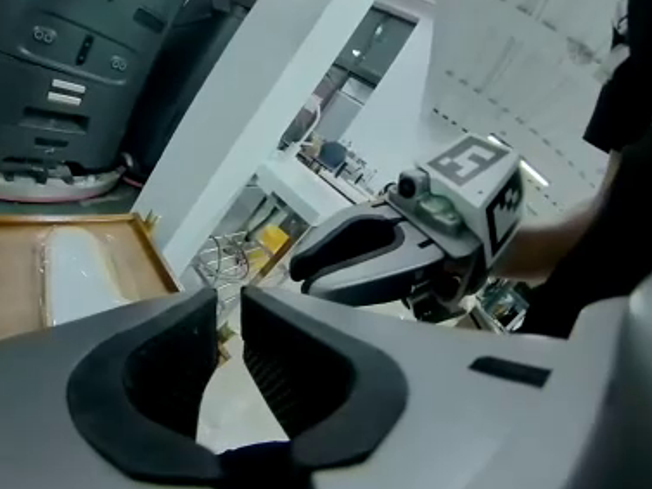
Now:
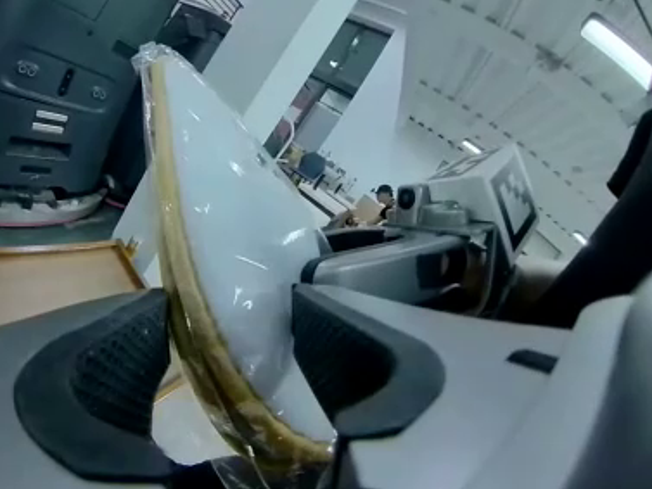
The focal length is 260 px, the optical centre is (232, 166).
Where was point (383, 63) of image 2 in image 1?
[407, 52]
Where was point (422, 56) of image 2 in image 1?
[450, 45]
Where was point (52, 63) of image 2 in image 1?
[70, 29]
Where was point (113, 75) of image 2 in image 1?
[133, 44]
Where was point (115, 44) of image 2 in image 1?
[136, 11]
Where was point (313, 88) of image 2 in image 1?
[335, 77]
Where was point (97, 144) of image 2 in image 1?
[116, 119]
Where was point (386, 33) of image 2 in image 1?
[411, 22]
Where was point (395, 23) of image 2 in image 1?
[421, 11]
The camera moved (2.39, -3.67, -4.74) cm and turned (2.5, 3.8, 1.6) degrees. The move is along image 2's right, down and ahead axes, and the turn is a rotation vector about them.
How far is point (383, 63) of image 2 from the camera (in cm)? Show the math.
Same point in image 1: (407, 52)
Lens distortion: too large to triangulate
Depth: about 523.1 cm
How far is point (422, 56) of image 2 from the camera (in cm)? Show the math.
Same point in image 1: (450, 45)
Lens distortion: too large to triangulate
Depth: about 268.0 cm
